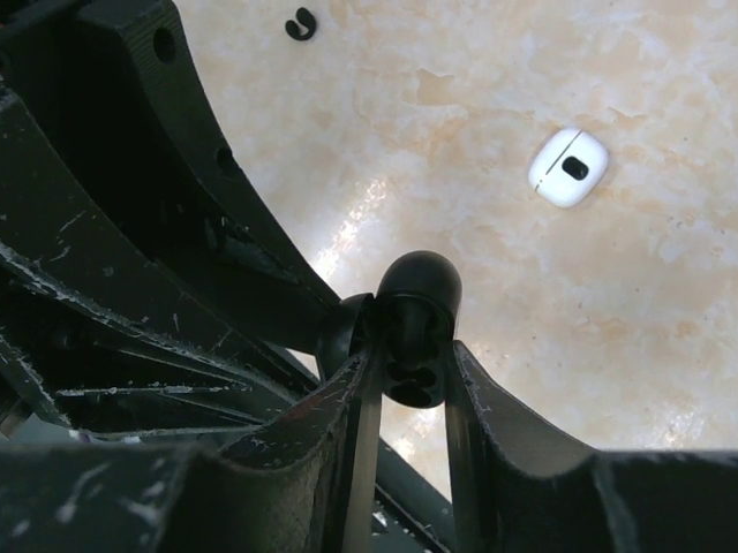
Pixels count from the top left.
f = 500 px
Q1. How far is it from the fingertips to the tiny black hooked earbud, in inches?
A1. 14.8

